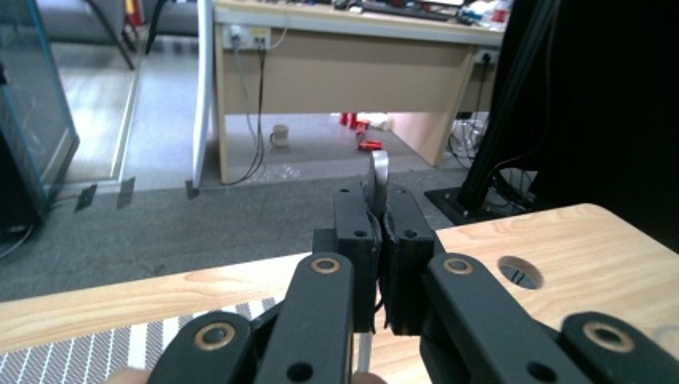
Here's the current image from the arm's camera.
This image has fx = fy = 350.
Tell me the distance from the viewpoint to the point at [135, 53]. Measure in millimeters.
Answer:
3017 mm.
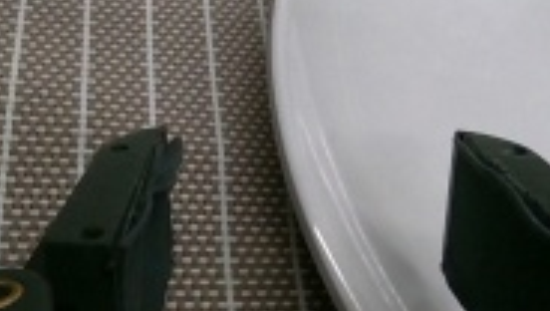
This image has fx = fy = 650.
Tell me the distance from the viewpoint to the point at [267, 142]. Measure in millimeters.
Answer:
130 mm.
